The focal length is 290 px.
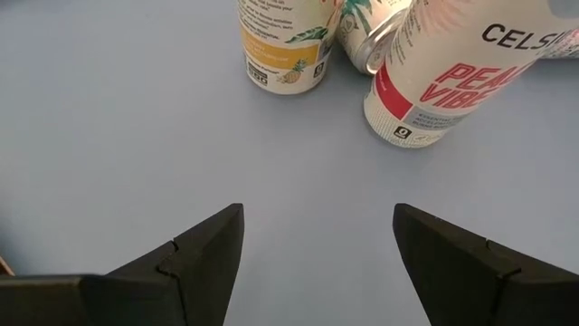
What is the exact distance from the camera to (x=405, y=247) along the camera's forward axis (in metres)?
0.096

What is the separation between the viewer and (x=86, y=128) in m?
0.187

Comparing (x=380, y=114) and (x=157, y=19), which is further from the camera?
(x=157, y=19)

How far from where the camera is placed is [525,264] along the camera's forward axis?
61mm

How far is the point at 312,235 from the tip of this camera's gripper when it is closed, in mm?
67

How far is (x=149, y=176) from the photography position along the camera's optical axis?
17.9cm

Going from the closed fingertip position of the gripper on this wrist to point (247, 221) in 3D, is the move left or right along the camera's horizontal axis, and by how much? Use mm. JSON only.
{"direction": "left", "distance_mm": 37}

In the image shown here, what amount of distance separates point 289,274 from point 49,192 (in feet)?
0.494

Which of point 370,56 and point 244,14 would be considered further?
point 370,56

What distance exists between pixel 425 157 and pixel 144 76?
0.199 metres

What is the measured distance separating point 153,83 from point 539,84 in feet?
0.925

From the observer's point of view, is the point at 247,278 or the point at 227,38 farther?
the point at 227,38

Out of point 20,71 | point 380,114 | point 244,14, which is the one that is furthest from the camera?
point 20,71

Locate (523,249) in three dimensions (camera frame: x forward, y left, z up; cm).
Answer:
(17.7, -14.1, -5.1)

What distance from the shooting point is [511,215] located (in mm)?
183

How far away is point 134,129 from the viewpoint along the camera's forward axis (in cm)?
18.9

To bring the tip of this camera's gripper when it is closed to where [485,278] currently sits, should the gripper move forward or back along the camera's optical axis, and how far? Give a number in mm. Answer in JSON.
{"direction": "back", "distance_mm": 47}

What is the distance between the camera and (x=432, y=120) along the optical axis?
0.155 metres

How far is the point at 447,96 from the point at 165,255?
0.435ft

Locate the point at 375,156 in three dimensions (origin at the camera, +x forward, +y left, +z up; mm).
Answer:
(191, -54, 6)

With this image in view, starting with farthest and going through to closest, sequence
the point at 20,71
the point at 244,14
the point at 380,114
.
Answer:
the point at 20,71
the point at 380,114
the point at 244,14

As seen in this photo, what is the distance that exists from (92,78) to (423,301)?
9.13 inches

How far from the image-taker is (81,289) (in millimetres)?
35

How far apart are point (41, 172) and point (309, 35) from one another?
17.9 cm

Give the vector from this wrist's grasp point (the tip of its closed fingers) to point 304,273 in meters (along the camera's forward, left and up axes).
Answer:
(0.056, 0.003, -0.041)

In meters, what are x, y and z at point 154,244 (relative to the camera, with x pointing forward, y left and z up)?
(0.166, 0.079, -0.045)

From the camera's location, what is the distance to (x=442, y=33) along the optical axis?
112 mm
